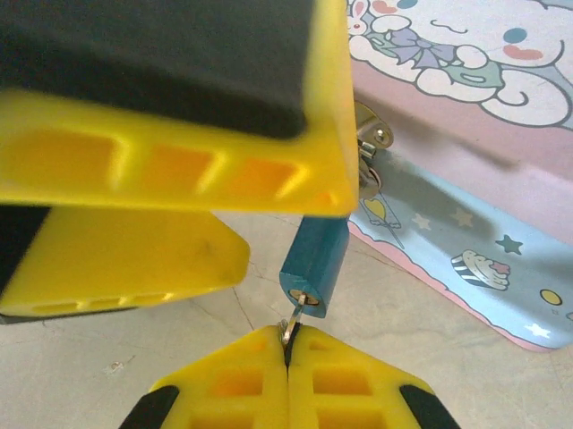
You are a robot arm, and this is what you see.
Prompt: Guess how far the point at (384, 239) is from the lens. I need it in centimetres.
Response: 13.3 centimetres

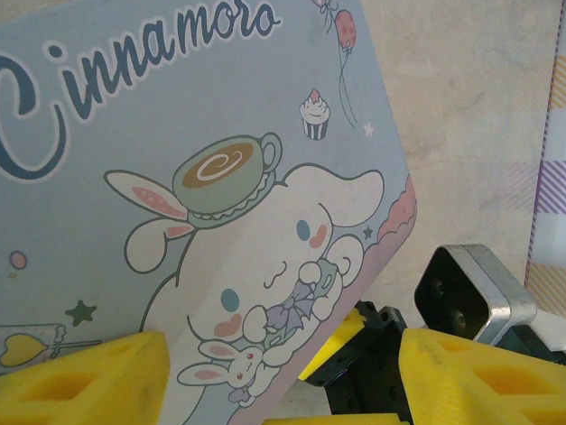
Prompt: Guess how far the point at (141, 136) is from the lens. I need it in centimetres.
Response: 8.3 centimetres

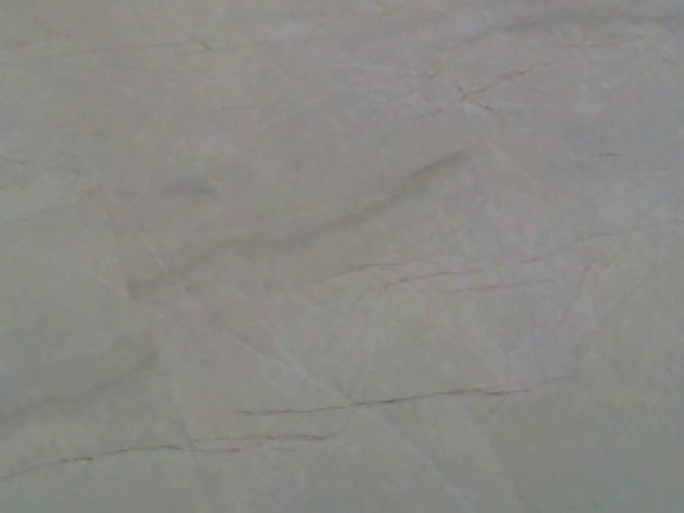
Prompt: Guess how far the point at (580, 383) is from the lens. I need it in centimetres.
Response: 17.8 centimetres

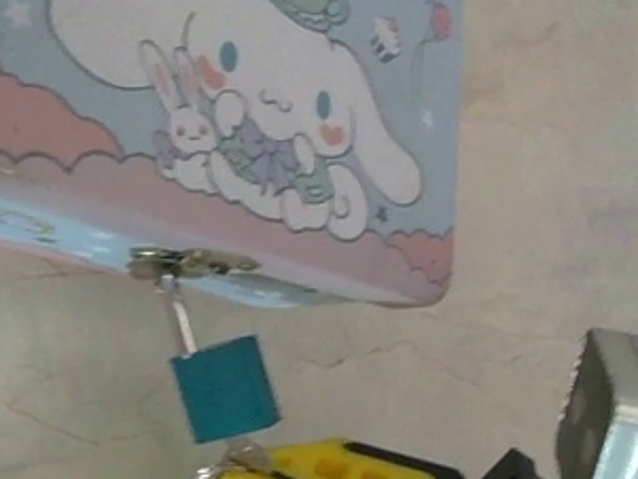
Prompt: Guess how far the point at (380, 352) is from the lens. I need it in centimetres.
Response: 35.2 centimetres

